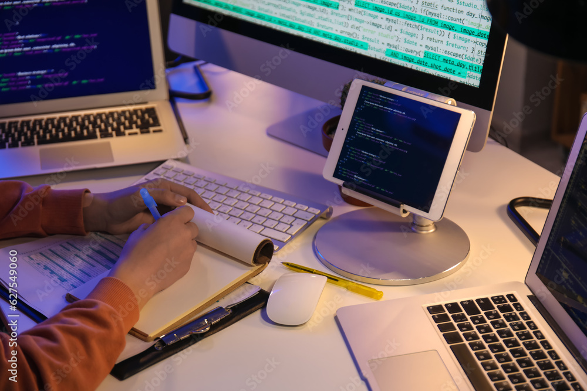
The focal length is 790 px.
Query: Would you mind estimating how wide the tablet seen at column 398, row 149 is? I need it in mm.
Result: Roughly 133 millimeters.
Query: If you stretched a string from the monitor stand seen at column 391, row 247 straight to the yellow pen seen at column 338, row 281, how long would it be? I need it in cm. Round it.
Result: Roughly 7 centimeters.
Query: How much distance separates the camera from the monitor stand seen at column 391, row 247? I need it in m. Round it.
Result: Roughly 0.85 meters.
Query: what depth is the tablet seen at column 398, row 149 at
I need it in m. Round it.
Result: Roughly 0.84 meters.
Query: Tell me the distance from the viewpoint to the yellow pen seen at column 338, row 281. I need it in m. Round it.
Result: Roughly 0.82 meters.
